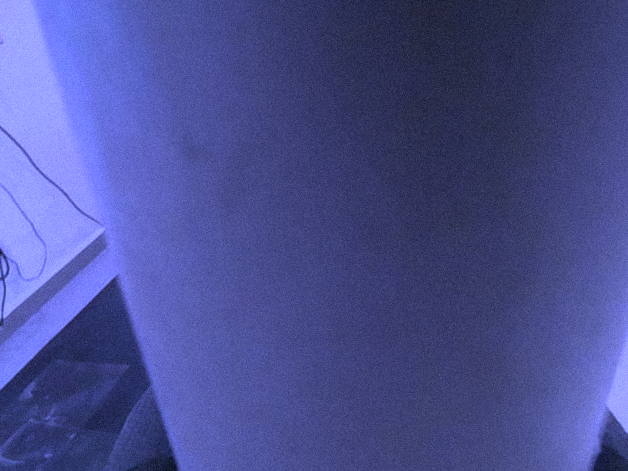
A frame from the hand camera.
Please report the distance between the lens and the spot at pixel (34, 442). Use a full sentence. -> The estimated depth of the spot at pixel (34, 442) from the camera is 108.5 centimetres.
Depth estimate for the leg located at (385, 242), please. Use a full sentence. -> The leg located at (385, 242) is at a depth of 4.3 centimetres.
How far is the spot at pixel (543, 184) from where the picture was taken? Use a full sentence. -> Measured from the camera, the spot at pixel (543, 184) is 4.1 centimetres away.
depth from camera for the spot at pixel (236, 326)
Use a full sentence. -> As far as I can tell, the spot at pixel (236, 326) is 4.9 centimetres from the camera.
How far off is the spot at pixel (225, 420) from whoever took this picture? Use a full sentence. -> The spot at pixel (225, 420) has a depth from the camera of 5.5 centimetres.
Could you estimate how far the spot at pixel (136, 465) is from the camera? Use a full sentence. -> The depth of the spot at pixel (136, 465) is 6.2 centimetres.
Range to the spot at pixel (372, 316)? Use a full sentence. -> The camera is separated from the spot at pixel (372, 316) by 4.5 centimetres.
